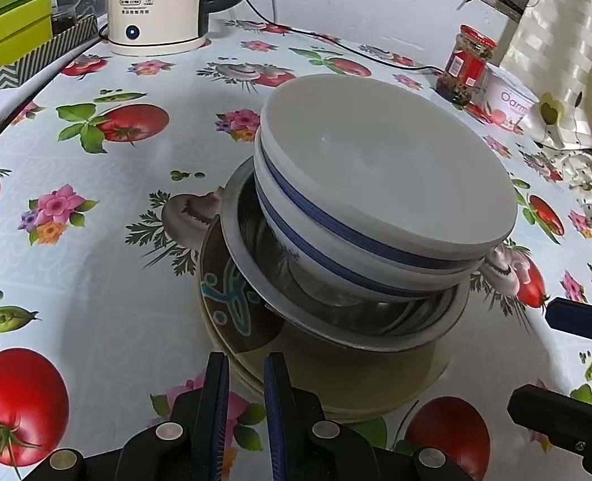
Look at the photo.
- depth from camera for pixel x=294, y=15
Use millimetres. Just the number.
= 640
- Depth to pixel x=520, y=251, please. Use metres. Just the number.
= 0.299
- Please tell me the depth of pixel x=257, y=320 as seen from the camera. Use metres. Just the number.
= 0.155
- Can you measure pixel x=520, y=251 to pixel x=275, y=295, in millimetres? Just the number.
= 294
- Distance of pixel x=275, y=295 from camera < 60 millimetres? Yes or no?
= No
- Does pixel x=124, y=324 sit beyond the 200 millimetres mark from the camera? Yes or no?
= No
